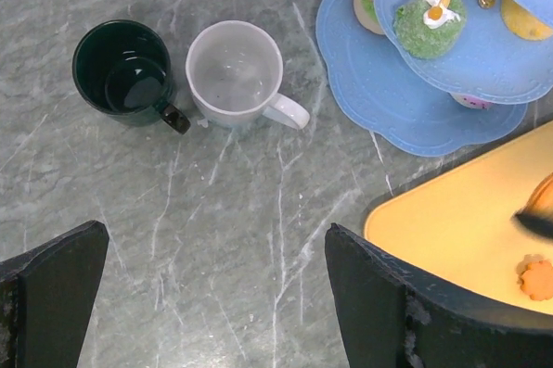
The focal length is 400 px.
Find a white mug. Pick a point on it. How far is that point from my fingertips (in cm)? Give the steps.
Where the fingertips would meet: pixel (213, 229), depth ≈ 14.9 cm
White mug: pixel (235, 59), depth ≈ 42.0 cm
Forward = object depth - fingertip depth = 42.0 - 14.9 = 27.1 cm
Right of the fingertips ≈ 1.2 cm
Down from the fingertips ≈ -14.6 cm
Distance = √(forward² + right² + down²) = √(27.1² + 1.2² + (-14.6)²) = 30.8 cm
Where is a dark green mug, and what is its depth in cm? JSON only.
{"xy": [122, 77], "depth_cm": 43.5}
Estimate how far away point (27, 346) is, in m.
0.092
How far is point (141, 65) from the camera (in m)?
0.436
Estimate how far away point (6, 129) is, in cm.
44.2
